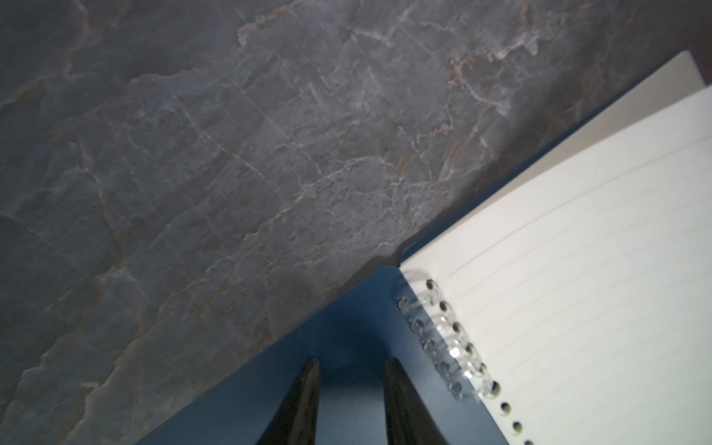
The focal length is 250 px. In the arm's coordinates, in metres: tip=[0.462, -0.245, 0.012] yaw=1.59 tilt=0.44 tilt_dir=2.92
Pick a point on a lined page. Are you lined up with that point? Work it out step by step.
Lined page: pixel (572, 275)
Spot straight below the gripper: (353, 361)
Error right in the image: about 0.092 m
Error up in the image: about 0.029 m
Image right, in the arm's axes = (cos(yaw), sin(yaw)) = (cos(1.59), sin(1.59)) = (-0.019, 1.000)
Image up, in the arm's axes = (-sin(yaw), cos(yaw)) = (-1.000, -0.019)
Move = error right * image right + error up * image up = 0.092 * (-0.019, 1.000) + 0.029 * (-1.000, -0.019) = (-0.031, 0.091) m
New position = tip + move = (0.462, -0.245) + (-0.031, 0.091) = (0.431, -0.154) m
Length of the move = sqrt((-0.031)^2 + 0.091^2) = 0.096 m
Lined up (within 0.02 m)? 0.096 >= 0.02, so no
